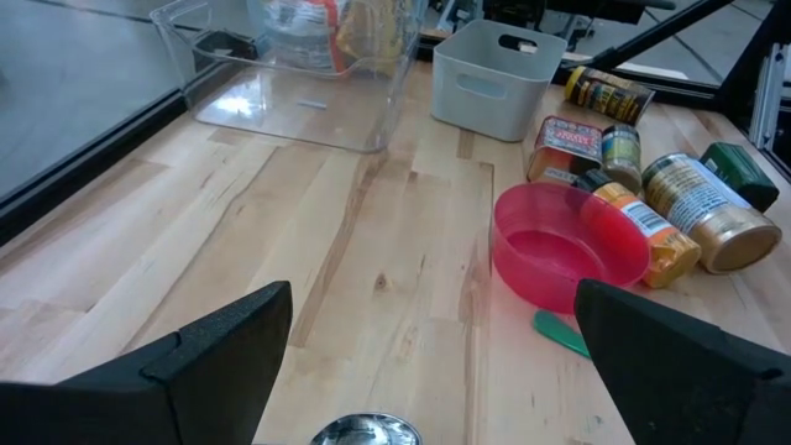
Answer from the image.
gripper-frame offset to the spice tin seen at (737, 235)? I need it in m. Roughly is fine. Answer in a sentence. Shift 0.26 meters to the right, 0.06 meters down and 0.20 meters forward.
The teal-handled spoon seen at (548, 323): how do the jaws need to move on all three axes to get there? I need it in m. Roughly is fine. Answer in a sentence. The fingertips will meet the teal-handled spoon seen at (548, 323) after a gripper-frame move of 0.10 meters to the right, 0.11 meters down and 0.15 meters forward.
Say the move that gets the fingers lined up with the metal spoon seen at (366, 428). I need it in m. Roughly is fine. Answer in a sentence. To line the gripper up with the metal spoon seen at (366, 428), it should move 0.03 meters to the left and 0.11 meters down.
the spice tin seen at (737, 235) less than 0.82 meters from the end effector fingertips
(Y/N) Y
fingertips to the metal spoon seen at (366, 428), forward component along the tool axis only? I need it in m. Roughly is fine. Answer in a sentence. In the gripper's forward direction, the gap from the tips to the metal spoon seen at (366, 428) measures 0.06 meters.
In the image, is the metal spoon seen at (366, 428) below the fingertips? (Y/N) Y.
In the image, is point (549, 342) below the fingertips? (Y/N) Y.
